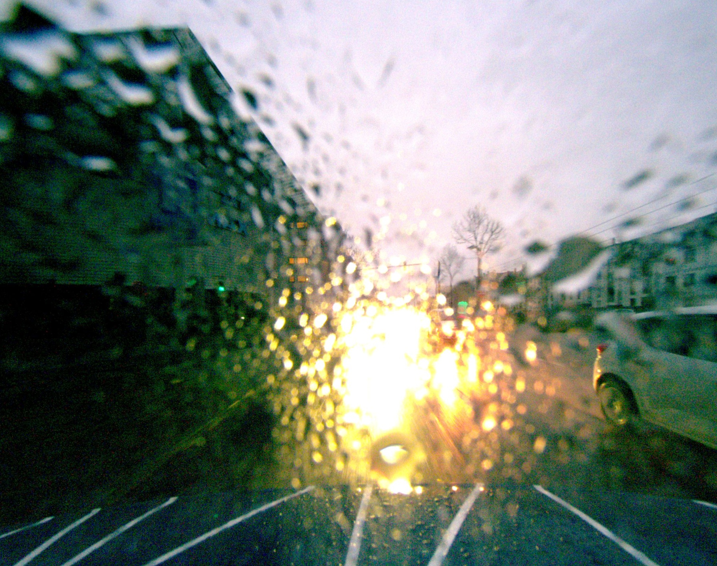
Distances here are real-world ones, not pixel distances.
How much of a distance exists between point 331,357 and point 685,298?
5377cm

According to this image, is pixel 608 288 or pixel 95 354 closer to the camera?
pixel 95 354

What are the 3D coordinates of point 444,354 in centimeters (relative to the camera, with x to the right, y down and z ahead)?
(408, 342, 1521)

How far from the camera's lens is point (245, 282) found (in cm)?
3527

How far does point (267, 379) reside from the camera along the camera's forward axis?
333 inches

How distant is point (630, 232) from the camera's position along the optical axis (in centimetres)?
2501

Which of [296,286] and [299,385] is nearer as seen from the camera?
[299,385]

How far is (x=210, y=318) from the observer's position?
23973mm

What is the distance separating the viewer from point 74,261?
25.8m

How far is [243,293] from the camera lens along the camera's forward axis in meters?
37.5

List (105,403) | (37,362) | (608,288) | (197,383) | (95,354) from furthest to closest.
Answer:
(608,288) → (95,354) → (37,362) → (197,383) → (105,403)

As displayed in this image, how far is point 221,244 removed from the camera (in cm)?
3272

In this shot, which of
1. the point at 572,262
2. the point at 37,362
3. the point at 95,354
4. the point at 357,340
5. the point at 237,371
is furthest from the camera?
the point at 572,262

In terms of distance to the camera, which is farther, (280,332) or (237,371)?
(280,332)

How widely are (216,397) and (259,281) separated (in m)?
33.4

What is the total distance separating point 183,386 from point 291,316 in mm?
46815

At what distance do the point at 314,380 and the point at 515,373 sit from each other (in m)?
5.10

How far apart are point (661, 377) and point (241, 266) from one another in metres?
35.2

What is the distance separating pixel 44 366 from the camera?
9.77 metres

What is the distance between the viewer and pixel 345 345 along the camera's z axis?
1609cm

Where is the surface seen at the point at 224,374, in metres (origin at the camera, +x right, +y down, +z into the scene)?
(-3.62, 2.51, 8.80)

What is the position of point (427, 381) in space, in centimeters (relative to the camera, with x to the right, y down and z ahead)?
(164, 237, 753)

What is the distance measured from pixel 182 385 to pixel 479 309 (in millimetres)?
23819
